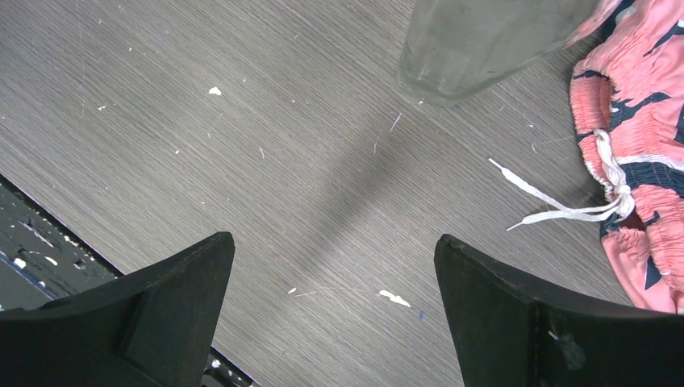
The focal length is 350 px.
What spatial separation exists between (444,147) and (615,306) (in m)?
0.22

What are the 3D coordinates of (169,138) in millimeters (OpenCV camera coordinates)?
(-147, -52, 304)

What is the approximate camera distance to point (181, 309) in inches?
3.99

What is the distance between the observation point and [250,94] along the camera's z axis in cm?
29.1

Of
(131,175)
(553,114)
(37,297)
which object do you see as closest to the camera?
(553,114)

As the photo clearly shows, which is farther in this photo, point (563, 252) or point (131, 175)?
point (131, 175)

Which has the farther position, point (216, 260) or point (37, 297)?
point (37, 297)

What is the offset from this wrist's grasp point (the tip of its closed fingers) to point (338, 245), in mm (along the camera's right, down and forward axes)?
(4, 23, 152)

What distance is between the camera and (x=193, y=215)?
0.31 metres

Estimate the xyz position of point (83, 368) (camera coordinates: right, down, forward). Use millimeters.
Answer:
(-46, 31, 63)

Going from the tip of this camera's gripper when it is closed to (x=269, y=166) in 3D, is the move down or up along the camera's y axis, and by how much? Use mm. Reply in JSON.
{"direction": "up", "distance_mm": 45}

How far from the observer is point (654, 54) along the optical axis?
0.698 feet

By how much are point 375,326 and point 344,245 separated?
7.8cm

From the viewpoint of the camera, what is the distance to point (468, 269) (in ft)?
0.36

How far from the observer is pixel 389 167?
0.29 m

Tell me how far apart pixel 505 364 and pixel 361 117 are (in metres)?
0.23

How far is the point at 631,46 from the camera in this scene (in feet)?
0.69

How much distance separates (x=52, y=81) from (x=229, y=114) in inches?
6.55

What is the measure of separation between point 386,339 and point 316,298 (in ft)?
0.24

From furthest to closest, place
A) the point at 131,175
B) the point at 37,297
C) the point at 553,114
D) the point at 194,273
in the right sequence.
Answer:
the point at 37,297, the point at 131,175, the point at 553,114, the point at 194,273

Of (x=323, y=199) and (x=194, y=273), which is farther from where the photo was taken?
(x=323, y=199)

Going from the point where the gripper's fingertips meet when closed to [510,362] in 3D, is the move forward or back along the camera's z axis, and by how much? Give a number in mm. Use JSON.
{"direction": "back", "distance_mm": 65}

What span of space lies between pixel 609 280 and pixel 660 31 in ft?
0.61

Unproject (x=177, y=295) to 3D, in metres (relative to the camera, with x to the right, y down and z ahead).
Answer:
(-0.046, 0.028, 0.099)

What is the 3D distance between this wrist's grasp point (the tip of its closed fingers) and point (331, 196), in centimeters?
14.8

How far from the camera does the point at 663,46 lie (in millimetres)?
212

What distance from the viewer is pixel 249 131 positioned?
29.5 centimetres
